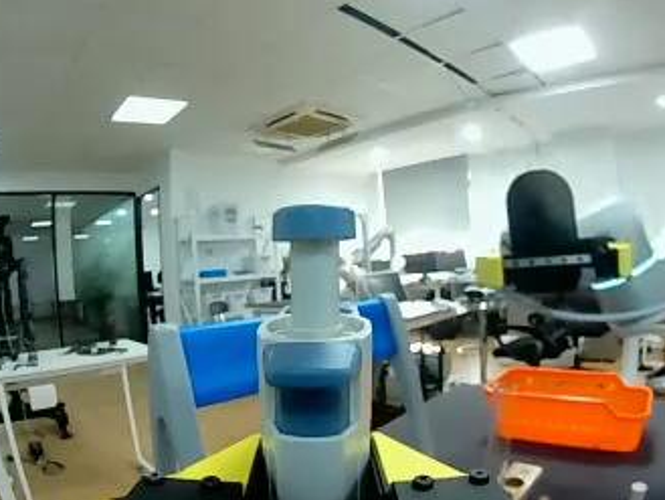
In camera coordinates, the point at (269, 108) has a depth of 406.7 centimeters.
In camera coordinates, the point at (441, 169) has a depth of 600.9 centimeters.
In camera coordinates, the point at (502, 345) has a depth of 250.4 centimeters.
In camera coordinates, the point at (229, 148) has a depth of 528.4 centimeters.
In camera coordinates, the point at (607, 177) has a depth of 438.5 centimeters.
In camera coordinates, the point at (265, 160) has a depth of 581.4 centimeters.
